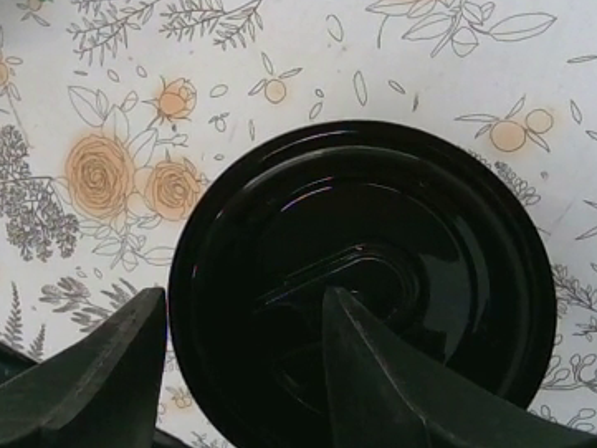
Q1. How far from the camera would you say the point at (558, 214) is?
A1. 22.7 cm

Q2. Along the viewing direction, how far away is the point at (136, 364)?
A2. 11.0 cm

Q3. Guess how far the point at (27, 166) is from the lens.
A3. 31.4 cm

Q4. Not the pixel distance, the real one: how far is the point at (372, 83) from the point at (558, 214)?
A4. 8.0 cm

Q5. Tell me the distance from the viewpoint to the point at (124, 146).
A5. 29.0 cm

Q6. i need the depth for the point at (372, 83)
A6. 24.4 cm

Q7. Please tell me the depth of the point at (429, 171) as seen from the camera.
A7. 14.8 cm

